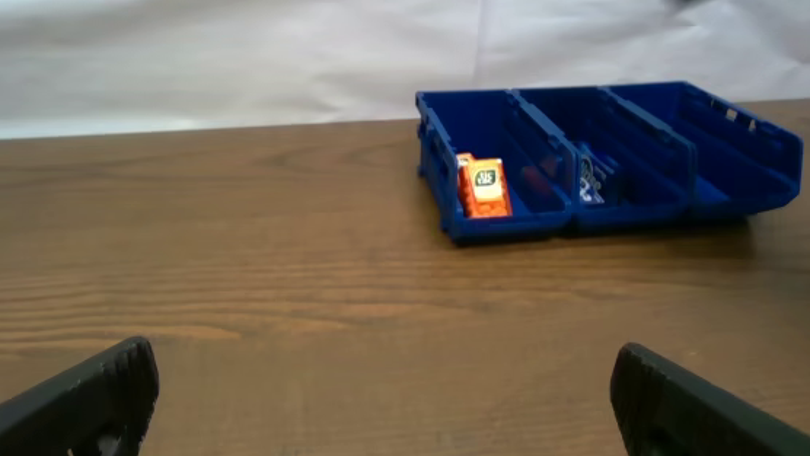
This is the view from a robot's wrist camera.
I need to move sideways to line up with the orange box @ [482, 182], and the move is 73 millimetres to the right.
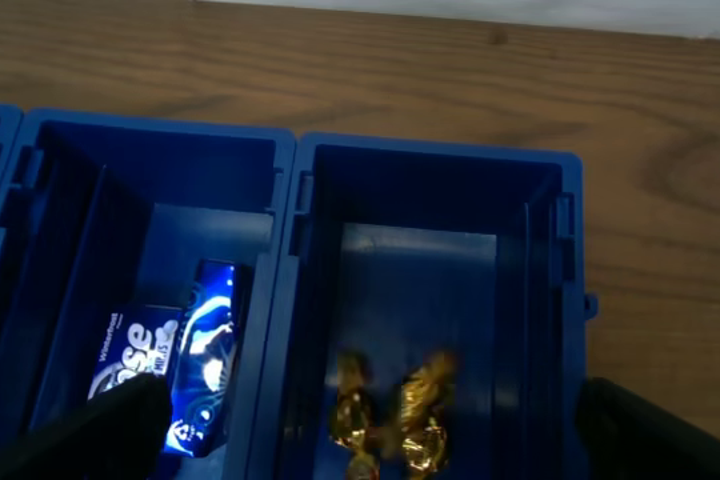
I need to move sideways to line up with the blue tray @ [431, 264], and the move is 25 millimetres to the right.
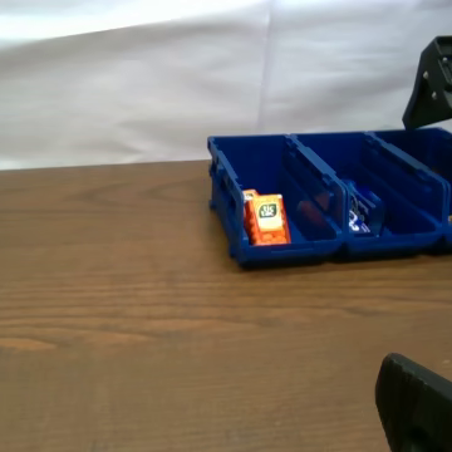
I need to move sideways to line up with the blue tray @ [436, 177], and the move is 231 millimetres to the right.
